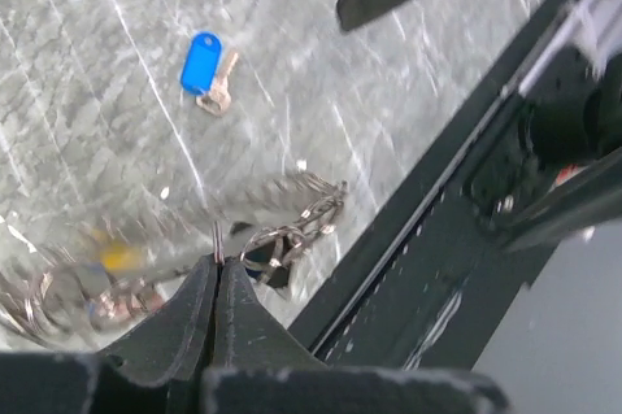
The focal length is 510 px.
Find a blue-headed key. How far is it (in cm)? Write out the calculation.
Pixel: (207, 48)
Opposite edges: (186, 58), (216, 68)
Apparent size = sqrt((216 - 186)**2 + (68 - 58)**2) = 32 px
True size ~ 2.3 cm
Depth = focal length * true size / apparent size = 510 * 2.3 / 32 = 36.7 cm
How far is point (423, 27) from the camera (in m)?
0.43
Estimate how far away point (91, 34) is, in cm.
34.2
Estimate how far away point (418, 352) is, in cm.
40.6
